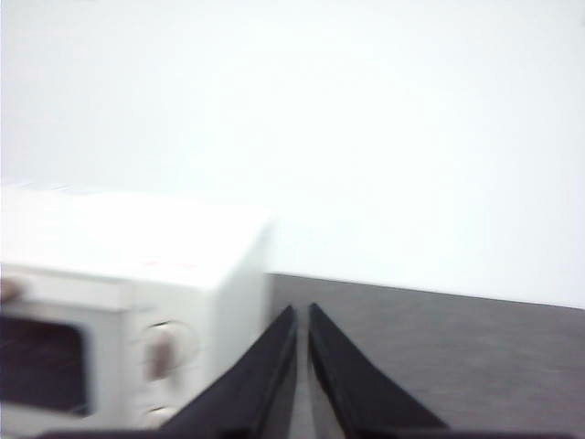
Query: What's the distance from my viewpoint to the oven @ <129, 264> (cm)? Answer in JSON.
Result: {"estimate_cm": 31.5}
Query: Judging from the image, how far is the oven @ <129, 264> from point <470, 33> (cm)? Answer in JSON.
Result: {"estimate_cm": 63.0}
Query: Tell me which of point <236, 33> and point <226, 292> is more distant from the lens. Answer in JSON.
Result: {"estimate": "point <236, 33>"}
